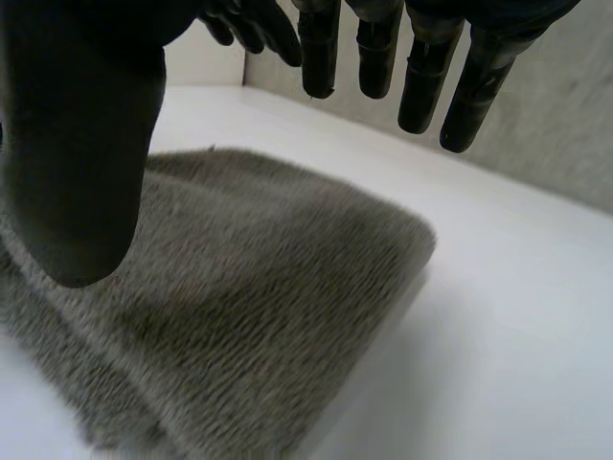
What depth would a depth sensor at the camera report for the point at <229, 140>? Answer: 23.5 inches
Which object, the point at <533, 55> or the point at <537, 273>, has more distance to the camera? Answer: the point at <533, 55>
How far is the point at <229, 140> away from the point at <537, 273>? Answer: 17.9 inches
